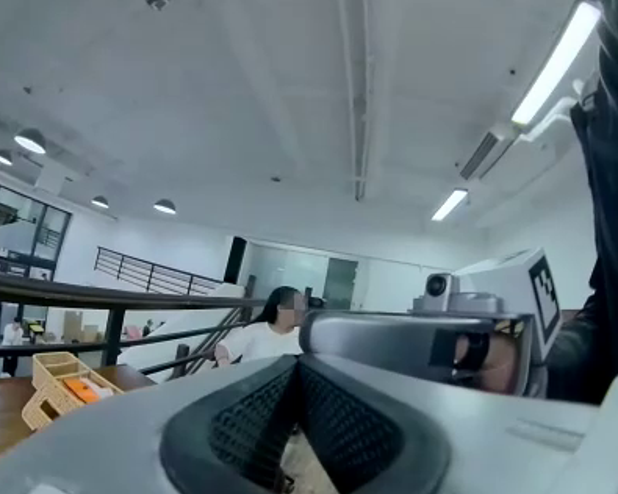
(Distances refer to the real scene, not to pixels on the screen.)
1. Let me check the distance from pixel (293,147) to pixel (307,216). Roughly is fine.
6 feet
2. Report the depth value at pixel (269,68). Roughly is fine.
8 feet
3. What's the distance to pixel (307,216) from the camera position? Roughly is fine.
18 feet
